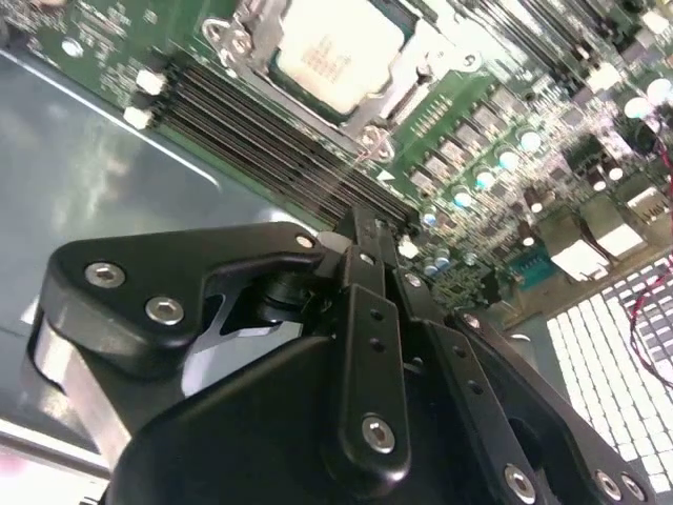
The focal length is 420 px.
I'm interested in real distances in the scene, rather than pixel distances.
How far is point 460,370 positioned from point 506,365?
24mm

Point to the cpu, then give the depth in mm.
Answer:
(334, 47), 172 mm

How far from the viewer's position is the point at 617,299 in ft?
0.633

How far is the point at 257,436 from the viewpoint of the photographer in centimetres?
6.1

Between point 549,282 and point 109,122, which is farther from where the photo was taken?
point 549,282

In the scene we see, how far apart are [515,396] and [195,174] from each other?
7.26 inches

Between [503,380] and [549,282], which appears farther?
[549,282]

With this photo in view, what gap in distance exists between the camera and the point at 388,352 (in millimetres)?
81

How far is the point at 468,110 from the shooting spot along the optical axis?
0.621 feet

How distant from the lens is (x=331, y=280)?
0.112 m

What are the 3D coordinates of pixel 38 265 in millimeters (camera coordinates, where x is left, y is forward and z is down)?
(107, 148, 6)

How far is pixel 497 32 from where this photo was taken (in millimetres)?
167

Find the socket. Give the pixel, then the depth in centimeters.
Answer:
(405, 88), 18.2 centimeters

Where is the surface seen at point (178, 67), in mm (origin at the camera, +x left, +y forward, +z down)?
(70, 183, -81)

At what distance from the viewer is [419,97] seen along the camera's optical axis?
185 mm

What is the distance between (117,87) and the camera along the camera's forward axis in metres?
0.204

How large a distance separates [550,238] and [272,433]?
0.195 meters

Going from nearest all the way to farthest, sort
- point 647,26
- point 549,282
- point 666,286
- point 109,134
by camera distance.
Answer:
point 647,26, point 666,286, point 109,134, point 549,282

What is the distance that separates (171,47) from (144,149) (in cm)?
5.1
